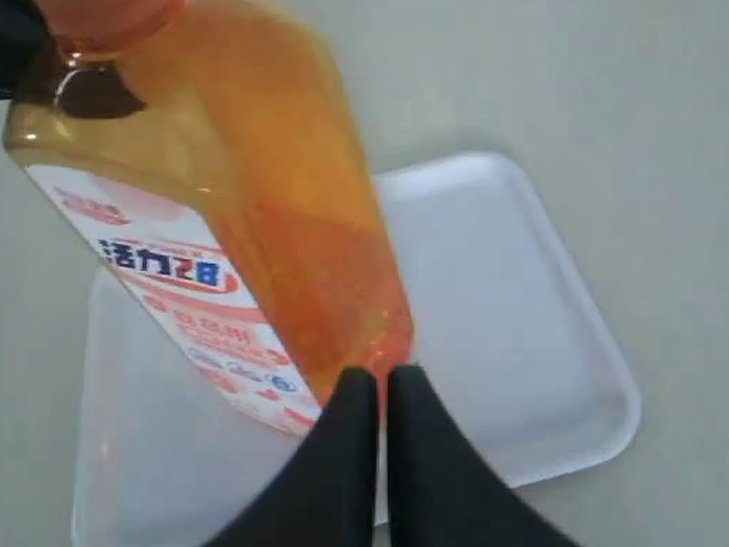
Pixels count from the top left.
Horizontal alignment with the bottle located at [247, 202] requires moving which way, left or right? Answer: left
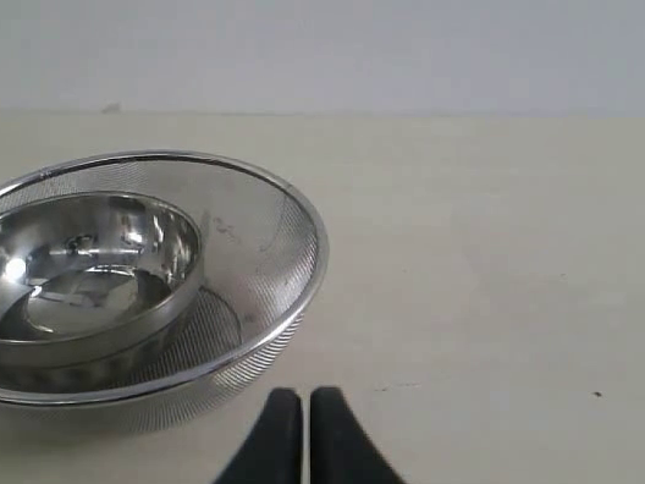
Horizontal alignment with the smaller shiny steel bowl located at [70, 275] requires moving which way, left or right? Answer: left
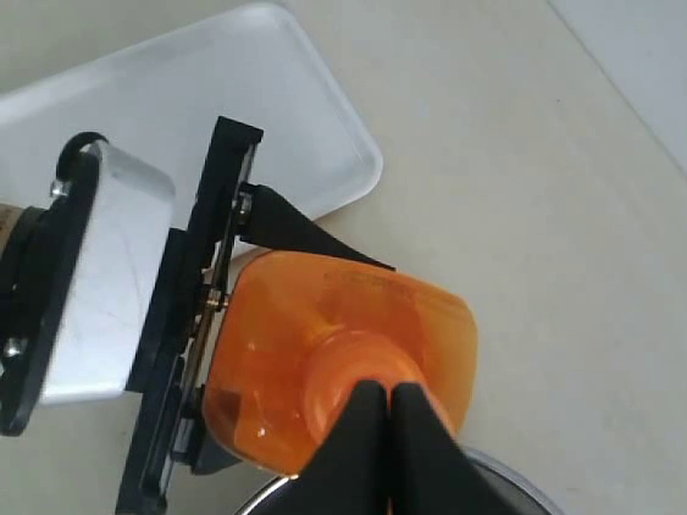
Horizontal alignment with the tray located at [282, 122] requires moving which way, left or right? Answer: left
